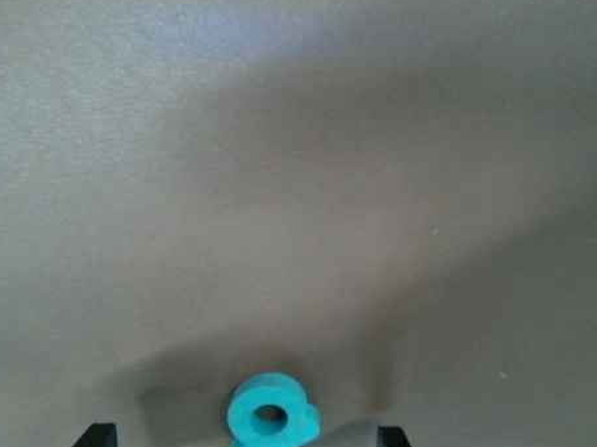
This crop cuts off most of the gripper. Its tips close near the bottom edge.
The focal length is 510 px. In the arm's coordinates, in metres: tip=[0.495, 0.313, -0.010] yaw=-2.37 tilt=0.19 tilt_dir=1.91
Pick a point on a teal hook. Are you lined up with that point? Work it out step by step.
Teal hook: pixel (262, 439)
Where the gripper would land: (251, 443)
Error right in the image: about 0.005 m
Error up in the image: about 0.009 m
Image right, in the arm's axes = (cos(yaw), sin(yaw)) = (cos(-2.37), sin(-2.37)) = (-0.717, -0.697)
Image up, in the arm's axes = (-sin(yaw), cos(yaw)) = (0.697, -0.717)
Move = error right * image right + error up * image up = 0.005 * (-0.717, -0.697) + 0.009 * (0.697, -0.717) = (0.003, -0.010) m
Target = tip + move = (0.495, 0.313) + (0.003, -0.010) = (0.498, 0.303) m
Distance to move = sqrt(0.003^2 + (-0.010)^2) = 0.010 m
Lined up (within 0.02 m)? 0.010 < 0.02, so yes
